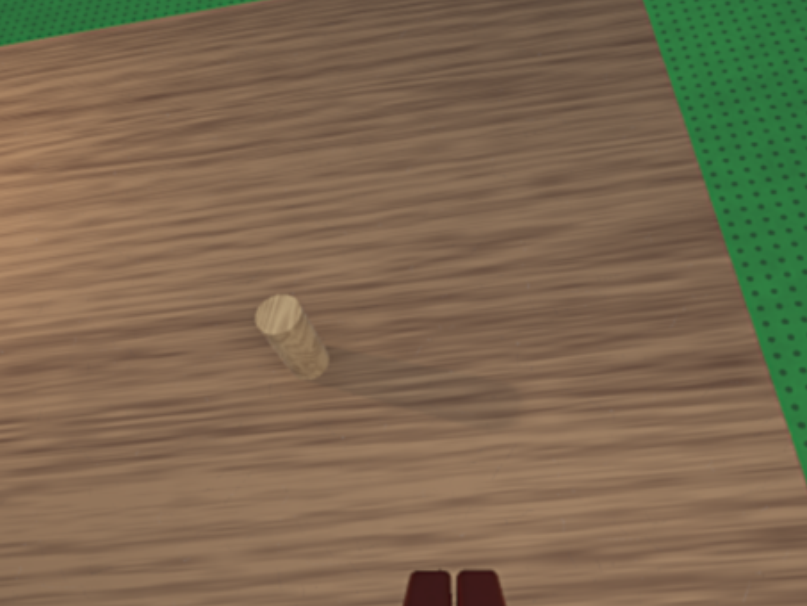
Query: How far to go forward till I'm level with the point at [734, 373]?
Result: Around 12.3 in forward.
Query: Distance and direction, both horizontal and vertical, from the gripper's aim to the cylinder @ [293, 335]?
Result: Shift it 4.1 in left and 0.2 in up.
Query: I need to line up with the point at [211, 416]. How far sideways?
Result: 7.0 in left or so.
